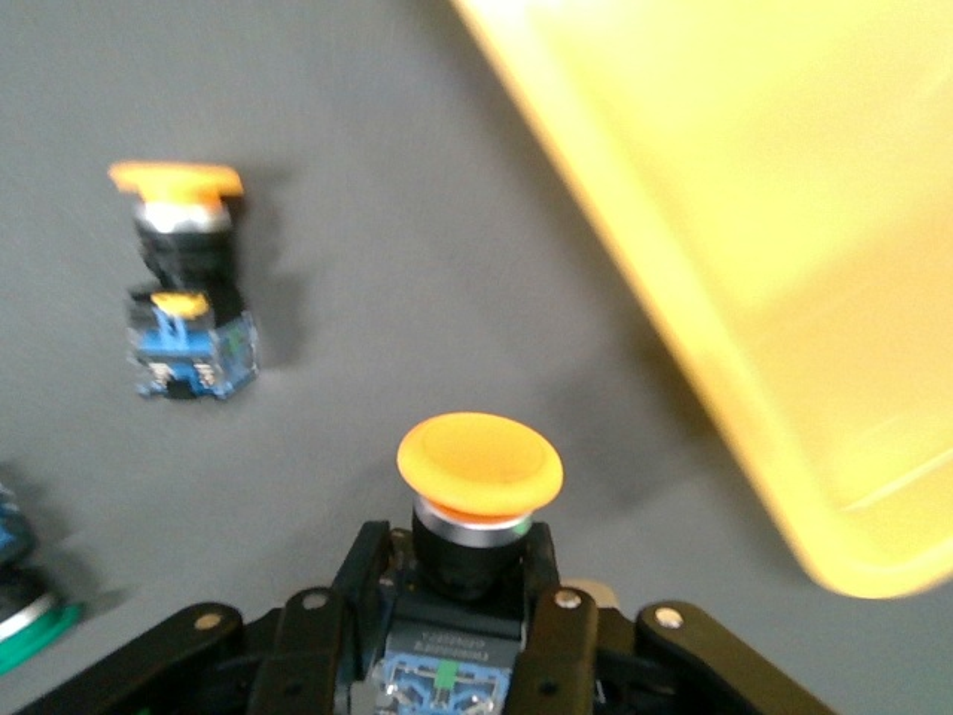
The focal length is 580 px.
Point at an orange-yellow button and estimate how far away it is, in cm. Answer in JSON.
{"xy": [471, 462], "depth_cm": 14.1}
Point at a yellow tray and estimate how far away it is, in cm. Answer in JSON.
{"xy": [752, 152], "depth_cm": 21.0}
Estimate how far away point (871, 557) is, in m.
0.23
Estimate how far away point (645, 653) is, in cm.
10.5
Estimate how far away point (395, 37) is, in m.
0.20
